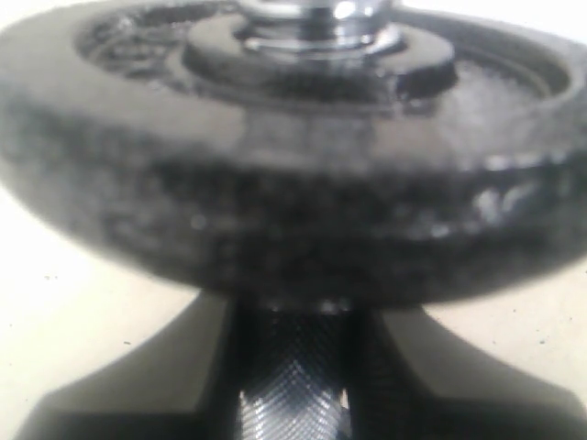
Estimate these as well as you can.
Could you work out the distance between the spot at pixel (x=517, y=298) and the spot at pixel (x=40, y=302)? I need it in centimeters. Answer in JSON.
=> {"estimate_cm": 24.2}
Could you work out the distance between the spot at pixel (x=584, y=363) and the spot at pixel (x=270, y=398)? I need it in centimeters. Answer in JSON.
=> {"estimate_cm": 18.9}
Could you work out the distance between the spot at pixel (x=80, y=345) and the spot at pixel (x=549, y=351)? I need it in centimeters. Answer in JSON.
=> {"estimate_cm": 22.9}
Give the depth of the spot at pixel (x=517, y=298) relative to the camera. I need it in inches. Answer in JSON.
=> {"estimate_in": 8.7}
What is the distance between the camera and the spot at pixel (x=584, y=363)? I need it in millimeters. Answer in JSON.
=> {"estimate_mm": 211}
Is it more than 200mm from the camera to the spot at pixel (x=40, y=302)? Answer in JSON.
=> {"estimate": true}
